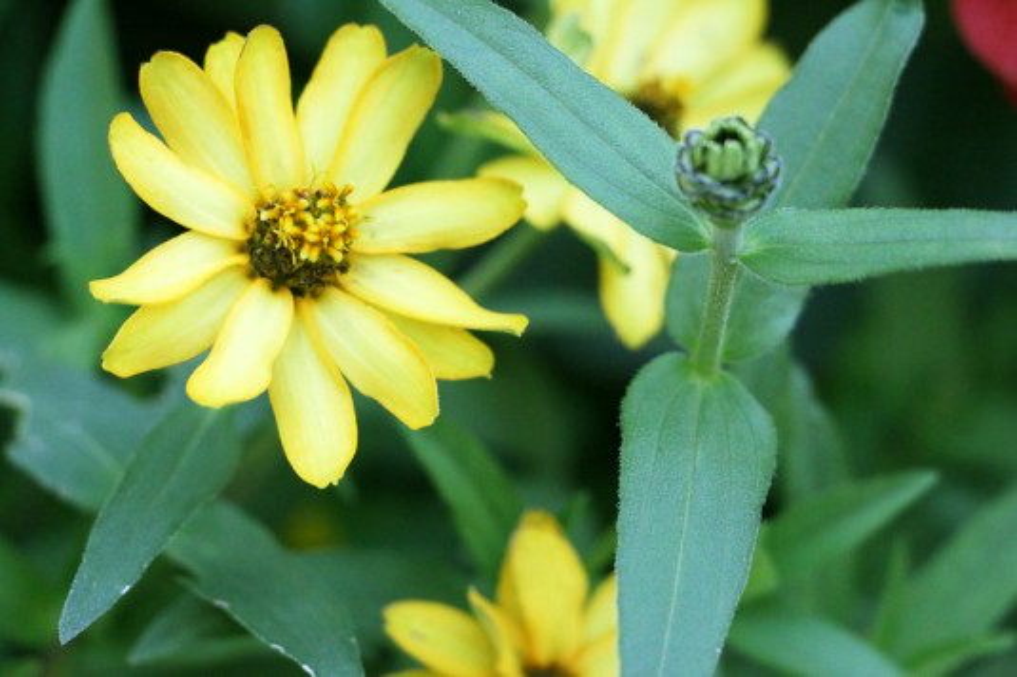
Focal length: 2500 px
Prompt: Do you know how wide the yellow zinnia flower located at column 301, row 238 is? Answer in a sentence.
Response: The real width of the yellow zinnia flower located at column 301, row 238 is roughly 0.042 meters.

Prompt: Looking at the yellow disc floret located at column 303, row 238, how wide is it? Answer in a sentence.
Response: The yellow disc floret located at column 303, row 238 is roughly 0.011 meters across.

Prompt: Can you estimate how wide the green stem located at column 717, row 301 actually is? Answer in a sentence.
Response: The green stem located at column 717, row 301 has a width of 0.002 meters.

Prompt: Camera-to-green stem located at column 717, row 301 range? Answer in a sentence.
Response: From the lens, the green stem located at column 717, row 301 is about 0.241 meters away.

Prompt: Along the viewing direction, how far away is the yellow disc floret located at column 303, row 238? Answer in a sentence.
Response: From the look of it, the yellow disc floret located at column 303, row 238 is 0.248 meters from the camera.

